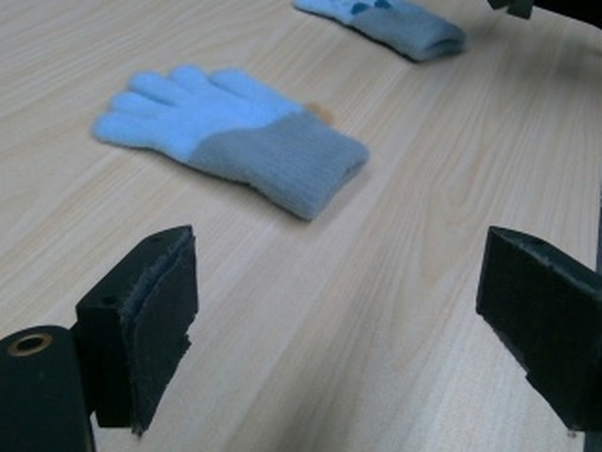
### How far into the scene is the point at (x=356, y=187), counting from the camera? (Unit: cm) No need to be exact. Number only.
20

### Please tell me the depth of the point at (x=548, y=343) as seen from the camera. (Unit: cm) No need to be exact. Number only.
8

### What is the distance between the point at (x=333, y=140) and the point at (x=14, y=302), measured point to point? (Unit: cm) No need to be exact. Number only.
15

